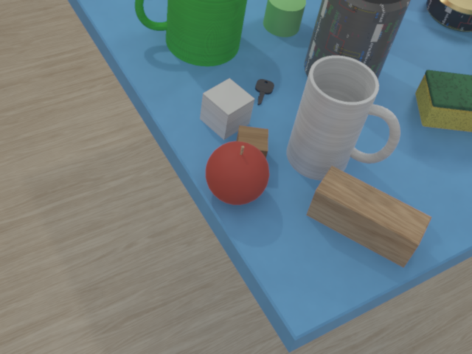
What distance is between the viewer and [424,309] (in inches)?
59.95

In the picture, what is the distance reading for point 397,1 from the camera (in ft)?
2.037

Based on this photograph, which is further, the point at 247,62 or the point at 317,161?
the point at 247,62

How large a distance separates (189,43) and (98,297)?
2.911ft

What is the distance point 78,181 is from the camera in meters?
1.625

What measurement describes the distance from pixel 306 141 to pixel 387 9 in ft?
0.513

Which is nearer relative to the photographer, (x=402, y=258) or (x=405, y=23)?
(x=402, y=258)

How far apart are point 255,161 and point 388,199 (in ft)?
0.422

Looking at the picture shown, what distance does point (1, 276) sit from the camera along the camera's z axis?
1.431 meters

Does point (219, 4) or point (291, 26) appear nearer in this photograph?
point (219, 4)

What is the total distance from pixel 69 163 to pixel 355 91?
1186 millimetres

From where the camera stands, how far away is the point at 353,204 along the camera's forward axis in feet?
1.870

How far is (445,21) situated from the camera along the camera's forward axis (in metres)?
0.822

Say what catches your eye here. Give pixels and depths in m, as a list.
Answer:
- block (368,216): 0.564 m
- mug (335,120): 0.569 m

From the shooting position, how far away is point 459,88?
2.285 feet

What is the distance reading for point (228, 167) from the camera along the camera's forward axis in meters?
0.565

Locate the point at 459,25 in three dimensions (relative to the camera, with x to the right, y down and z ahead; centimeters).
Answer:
(29.2, -19.8, 81.7)

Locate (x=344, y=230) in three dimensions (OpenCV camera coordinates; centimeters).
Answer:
(10.2, 5.1, 59.2)
